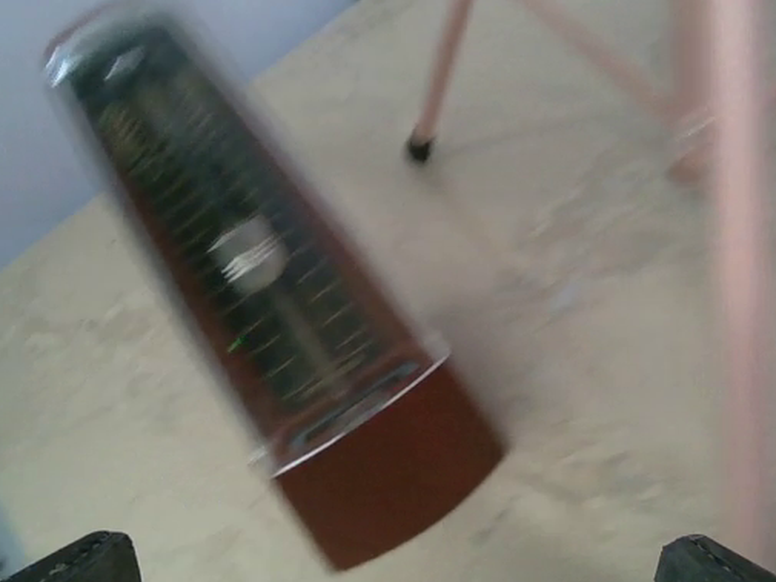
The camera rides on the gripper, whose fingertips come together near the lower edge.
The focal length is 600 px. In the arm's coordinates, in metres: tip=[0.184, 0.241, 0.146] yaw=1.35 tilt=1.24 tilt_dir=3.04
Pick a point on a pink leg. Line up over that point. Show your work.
Pink leg: pixel (742, 248)
Where the gripper would land: below the picture
Gap right in the picture ≈ 0.083 m
Gap up in the picture ≈ 0.083 m
Picture right, in the arm's axes = (cos(yaw), sin(yaw)) = (cos(1.35), sin(1.35)) = (0.219, 0.976)
Picture up, in the arm's axes = (-sin(yaw), cos(yaw)) = (-0.976, 0.219)
Move = gap right × picture right + gap up × picture up = 0.083 × (0.219, 0.976) + 0.083 × (-0.976, 0.219) = (-0.063, 0.099) m
New position = tip + move = (0.184, 0.241) + (-0.063, 0.099) = (0.121, 0.340) m
Distance to move = √((-0.063)² + 0.099²) = 0.117 m
Lined up before the move (within 0.02 m)? 0.117 ≥ 0.02, so no
